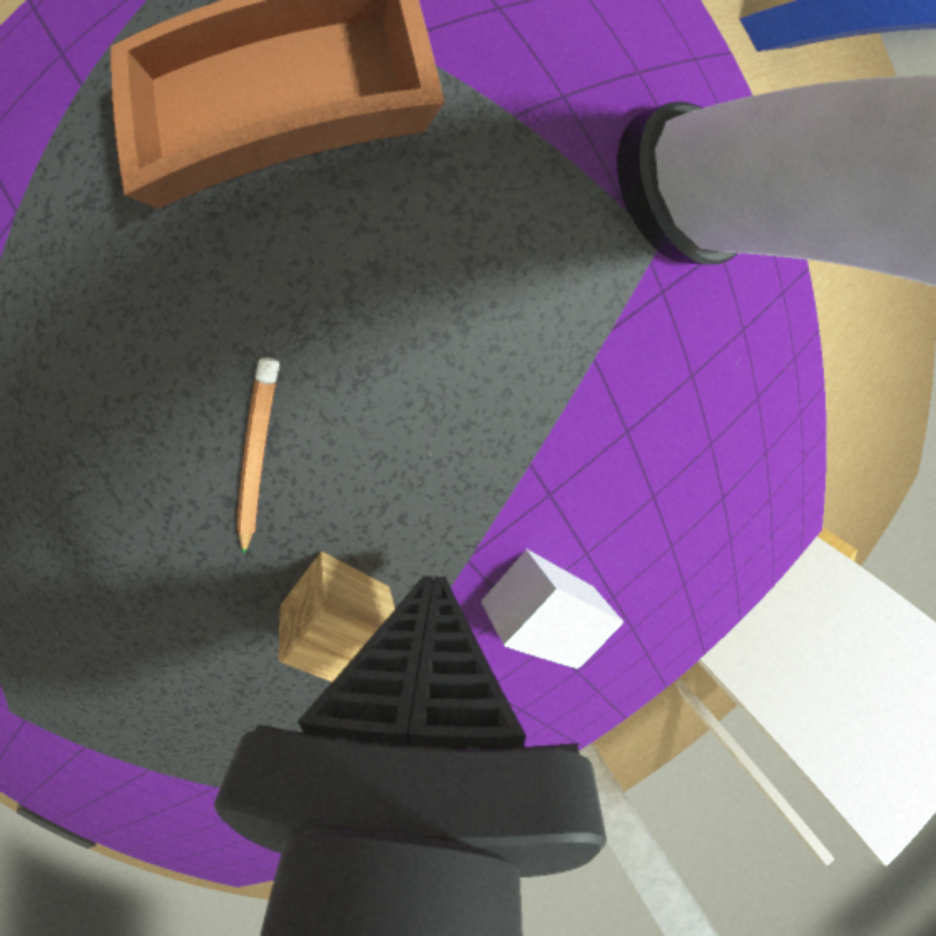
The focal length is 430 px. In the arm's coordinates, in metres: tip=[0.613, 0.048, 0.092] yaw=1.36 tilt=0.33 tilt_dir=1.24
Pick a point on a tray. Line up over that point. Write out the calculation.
Tray: pixel (264, 87)
Where the gripper would land: (416, 540)
Offset right in the picture ≈ -0.055 m
Offset up in the picture ≈ 0.208 m
Picture right, in the arm's axes = (cos(yaw), sin(yaw)) = (cos(1.36), sin(1.36)) = (0.209, 0.978)
Picture up, in the arm's axes = (-sin(yaw), cos(yaw)) = (-0.978, 0.209)
Move = offset right × picture right + offset up × picture up = -0.055 × (0.209, 0.978) + 0.208 × (-0.978, 0.209) = (-0.215, -0.010) m
Target = tip + move = (0.613, 0.048) + (-0.215, -0.010) = (0.398, 0.038) m
Distance to move = √((-0.215)² + (-0.010)²) = 0.215 m
Lined up to begin with (within 0.02 m)? 0.215 ≥ 0.02, so no
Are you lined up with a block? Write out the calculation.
Block: pixel (549, 612)
Where the gripper would land: (416, 540)
Offset right in the picture ≈ 0.059 m
Offset up in the picture ≈ -0.035 m
Picture right, in the arm's axes = (cos(yaw), sin(yaw)) = (cos(1.36), sin(1.36)) = (0.209, 0.978)
Picture up, in the arm's axes = (-sin(yaw), cos(yaw)) = (-0.978, 0.209)
Move = offset right × picture right + offset up × picture up = 0.059 × (0.209, 0.978) + (-0.035) × (-0.978, 0.209) = (0.047, 0.050) m
Target = tip + move = (0.613, 0.048) + (0.047, 0.050) = (0.660, 0.098) m
Distance to move = √(0.047² + 0.050²) = 0.069 m
Lined up (within 0.02 m)? 0.069 ≥ 0.02, so no
